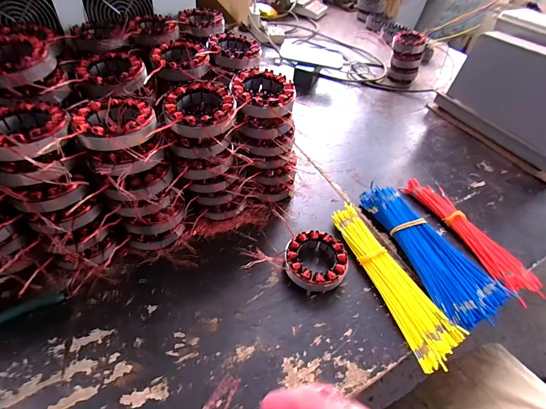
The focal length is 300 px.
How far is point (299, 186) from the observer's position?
54.8 cm

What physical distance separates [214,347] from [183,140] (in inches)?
9.84

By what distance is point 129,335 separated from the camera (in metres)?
0.354

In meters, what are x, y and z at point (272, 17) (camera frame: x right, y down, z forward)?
(-0.002, -0.718, 1.150)

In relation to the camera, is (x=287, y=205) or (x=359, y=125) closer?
(x=287, y=205)

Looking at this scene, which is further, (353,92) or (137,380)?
(353,92)

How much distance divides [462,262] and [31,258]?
576mm

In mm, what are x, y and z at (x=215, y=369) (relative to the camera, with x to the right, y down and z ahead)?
(-65, 185, 337)

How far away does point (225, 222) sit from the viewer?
482mm

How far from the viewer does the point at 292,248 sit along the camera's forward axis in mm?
430

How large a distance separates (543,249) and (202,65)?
621 mm

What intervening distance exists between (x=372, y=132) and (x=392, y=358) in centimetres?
50.0

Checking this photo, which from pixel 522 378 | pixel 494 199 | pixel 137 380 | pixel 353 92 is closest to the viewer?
pixel 137 380

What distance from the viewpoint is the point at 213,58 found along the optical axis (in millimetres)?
477

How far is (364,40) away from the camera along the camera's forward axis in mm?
1089

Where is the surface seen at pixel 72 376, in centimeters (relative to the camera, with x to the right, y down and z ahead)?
(-21.3, 18.3, 31.9)

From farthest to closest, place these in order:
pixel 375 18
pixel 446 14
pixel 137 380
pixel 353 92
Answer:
1. pixel 446 14
2. pixel 375 18
3. pixel 353 92
4. pixel 137 380

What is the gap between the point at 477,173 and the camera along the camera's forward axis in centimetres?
63.0

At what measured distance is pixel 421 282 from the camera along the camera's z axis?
16.96 inches

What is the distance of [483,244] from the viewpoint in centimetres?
48.1

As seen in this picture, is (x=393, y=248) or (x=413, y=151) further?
(x=413, y=151)

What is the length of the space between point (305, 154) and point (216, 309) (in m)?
0.354

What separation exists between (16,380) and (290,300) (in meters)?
0.308
